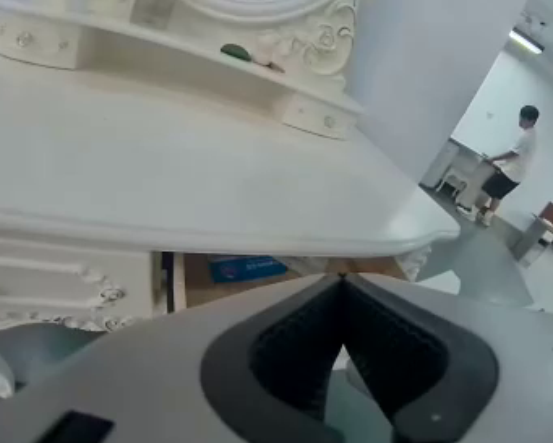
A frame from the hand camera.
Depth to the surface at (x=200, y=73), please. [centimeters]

39.8

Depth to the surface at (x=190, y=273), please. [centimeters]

33.2

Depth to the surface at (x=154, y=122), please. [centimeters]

32.3

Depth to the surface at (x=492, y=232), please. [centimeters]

260.6

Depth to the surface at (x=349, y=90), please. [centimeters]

70.8

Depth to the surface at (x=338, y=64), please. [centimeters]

48.6

